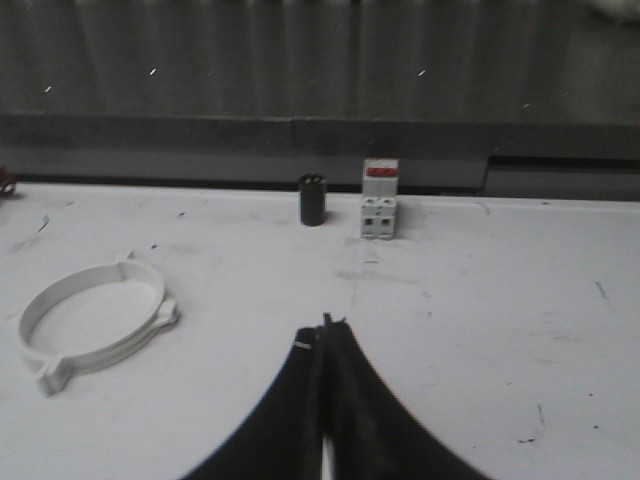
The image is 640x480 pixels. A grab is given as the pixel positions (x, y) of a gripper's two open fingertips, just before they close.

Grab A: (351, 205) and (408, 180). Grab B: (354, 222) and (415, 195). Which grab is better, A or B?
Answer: A

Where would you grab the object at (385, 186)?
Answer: [[353, 192], [406, 194]]

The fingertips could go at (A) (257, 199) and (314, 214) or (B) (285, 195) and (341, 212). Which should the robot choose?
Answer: B

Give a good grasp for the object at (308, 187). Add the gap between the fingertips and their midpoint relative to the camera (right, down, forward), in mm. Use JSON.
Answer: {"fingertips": [[292, 213], [331, 193]], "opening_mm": 60, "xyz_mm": [-4, -28, 549]}

